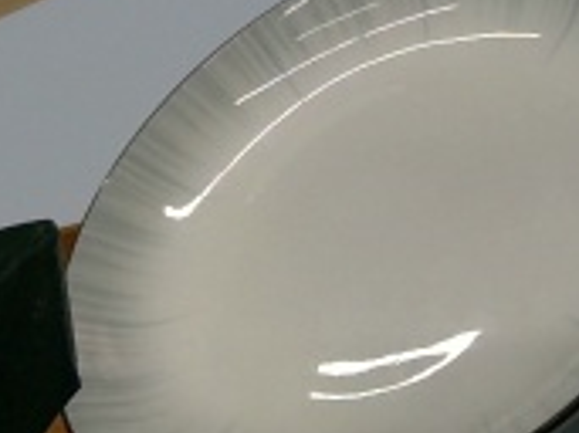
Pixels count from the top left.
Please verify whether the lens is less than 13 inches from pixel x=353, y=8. yes
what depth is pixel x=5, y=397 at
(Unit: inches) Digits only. 3.0
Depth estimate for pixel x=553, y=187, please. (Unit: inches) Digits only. 7.0
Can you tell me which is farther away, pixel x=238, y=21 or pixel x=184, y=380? pixel x=238, y=21
